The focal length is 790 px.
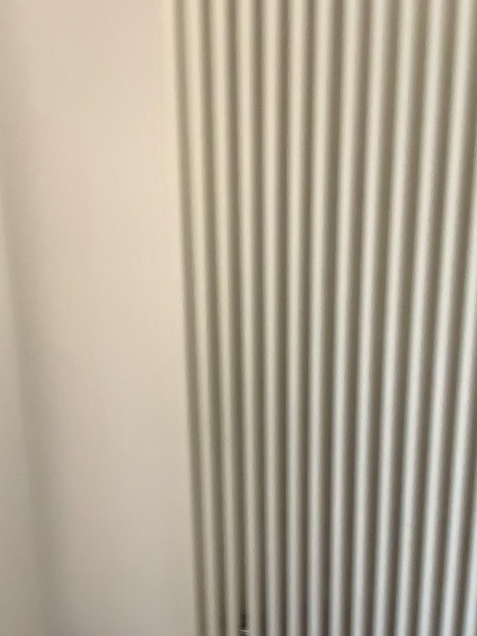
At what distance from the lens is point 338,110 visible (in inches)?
56.0

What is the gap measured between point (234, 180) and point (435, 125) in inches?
14.7

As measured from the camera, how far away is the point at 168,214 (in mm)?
1606

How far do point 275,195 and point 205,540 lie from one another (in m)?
0.80

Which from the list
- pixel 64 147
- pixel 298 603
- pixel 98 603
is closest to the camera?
pixel 64 147

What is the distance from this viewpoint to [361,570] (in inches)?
66.9

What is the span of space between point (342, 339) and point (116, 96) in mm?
662

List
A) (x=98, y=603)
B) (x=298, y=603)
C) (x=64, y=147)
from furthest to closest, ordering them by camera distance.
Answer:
(x=98, y=603) > (x=298, y=603) > (x=64, y=147)

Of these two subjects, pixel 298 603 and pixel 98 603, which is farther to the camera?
pixel 98 603

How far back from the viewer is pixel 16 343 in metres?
1.72

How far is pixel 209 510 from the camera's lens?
5.71ft

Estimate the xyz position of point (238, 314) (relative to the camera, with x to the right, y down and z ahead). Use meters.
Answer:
(0.00, -0.01, 1.58)

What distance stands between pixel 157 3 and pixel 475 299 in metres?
0.82

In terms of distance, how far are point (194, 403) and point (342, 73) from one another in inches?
28.4

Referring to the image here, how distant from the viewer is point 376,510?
1659 mm

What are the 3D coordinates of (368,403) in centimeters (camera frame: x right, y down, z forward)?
(26, 17, 160)

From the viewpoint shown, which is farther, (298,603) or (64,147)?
(298,603)

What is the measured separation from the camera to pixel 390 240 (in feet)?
4.90

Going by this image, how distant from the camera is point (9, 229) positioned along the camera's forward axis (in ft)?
5.49

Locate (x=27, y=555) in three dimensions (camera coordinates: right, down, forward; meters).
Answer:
(-0.48, 0.54, 1.78)

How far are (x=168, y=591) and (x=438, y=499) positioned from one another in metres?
0.70

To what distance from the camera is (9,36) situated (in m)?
1.57
